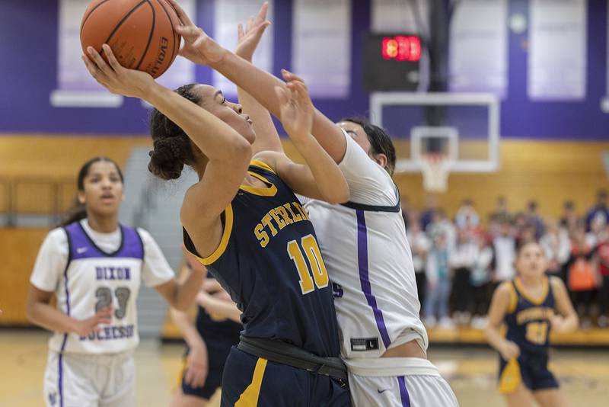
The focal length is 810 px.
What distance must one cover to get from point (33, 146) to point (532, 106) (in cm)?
1031

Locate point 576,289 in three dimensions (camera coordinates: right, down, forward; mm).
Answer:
(4007, 1261, 11914)

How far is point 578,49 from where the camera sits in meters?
15.8

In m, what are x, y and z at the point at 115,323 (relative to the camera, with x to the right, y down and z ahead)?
(-0.97, 0.62, 4.16)

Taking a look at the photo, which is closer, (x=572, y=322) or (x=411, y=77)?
(x=572, y=322)

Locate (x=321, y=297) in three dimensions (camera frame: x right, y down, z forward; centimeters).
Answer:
(6, 31, 267)

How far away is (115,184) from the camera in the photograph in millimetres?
4254

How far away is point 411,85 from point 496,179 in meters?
6.47

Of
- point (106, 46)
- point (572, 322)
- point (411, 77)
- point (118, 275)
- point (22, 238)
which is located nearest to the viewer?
point (106, 46)

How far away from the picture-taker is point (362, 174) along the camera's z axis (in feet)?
9.00

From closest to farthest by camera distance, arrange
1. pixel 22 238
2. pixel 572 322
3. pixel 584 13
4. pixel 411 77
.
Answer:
pixel 572 322 → pixel 411 77 → pixel 22 238 → pixel 584 13

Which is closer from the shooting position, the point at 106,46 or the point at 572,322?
the point at 106,46

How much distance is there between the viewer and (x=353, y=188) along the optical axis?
2.79m

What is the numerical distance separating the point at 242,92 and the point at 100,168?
1421 millimetres

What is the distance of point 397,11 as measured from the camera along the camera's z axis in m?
16.2

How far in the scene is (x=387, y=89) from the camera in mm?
10367

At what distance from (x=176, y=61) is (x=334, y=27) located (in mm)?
3236

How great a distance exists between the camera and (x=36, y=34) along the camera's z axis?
1659 centimetres

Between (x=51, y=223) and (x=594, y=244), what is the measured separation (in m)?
9.40

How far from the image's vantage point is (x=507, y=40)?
628 inches

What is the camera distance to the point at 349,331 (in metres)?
2.74

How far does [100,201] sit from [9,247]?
993 cm

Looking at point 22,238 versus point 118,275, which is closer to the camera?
point 118,275
